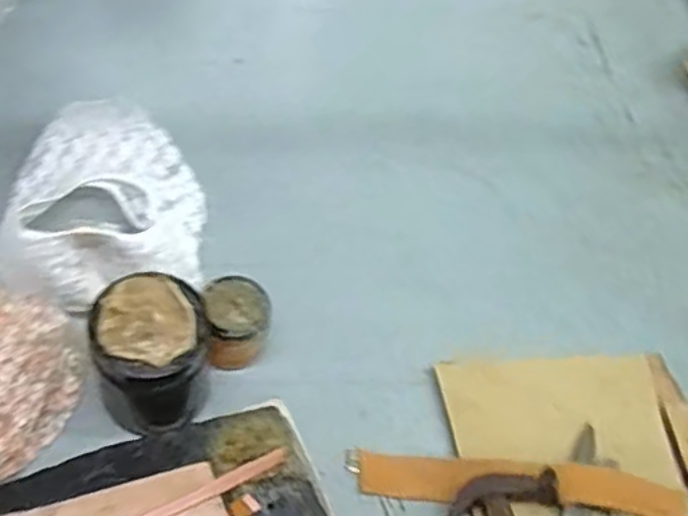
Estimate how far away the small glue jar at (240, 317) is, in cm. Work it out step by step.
Endpoints: (235, 275), (235, 370)
True size: about 8.2 cm
Apparent size = 370 - 275 = 95 px
Focal length: about 780 px
Depth = focal length * true size / apparent size = 780 * 8.2 / 95 = 67.3 cm
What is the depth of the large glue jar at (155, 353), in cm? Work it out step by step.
Endpoints: (147, 271), (147, 435)
True size: about 13.0 cm
Apparent size = 435 - 271 = 164 px
Depth = focal length * true size / apparent size = 780 * 13.0 / 164 = 61.8 cm
